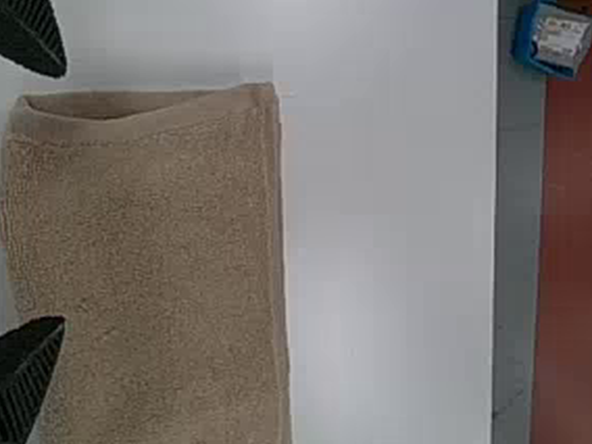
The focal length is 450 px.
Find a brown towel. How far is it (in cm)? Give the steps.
Pixel: (142, 219)
Opposite edges: (11, 276), (279, 266)
Size in pixels = √((279 - 11)² + (276 - 266)²) = 268 px
True size ≈ 16.6 cm
Depth = focal length × true size / size in pixels = 450 × 16.6 / 268 = 27.9 cm
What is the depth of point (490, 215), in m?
0.421
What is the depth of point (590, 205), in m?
2.100
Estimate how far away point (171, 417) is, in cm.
29.0
